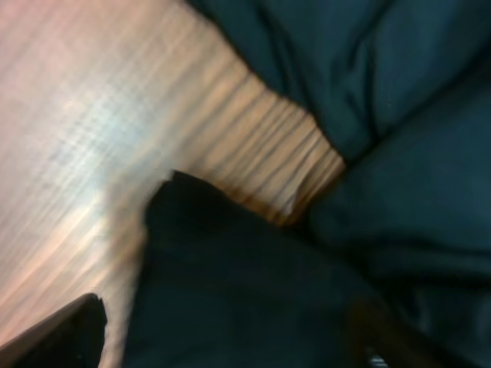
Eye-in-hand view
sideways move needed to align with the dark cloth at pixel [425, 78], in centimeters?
right: 9.6 cm
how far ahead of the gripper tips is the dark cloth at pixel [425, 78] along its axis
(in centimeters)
9.9 cm
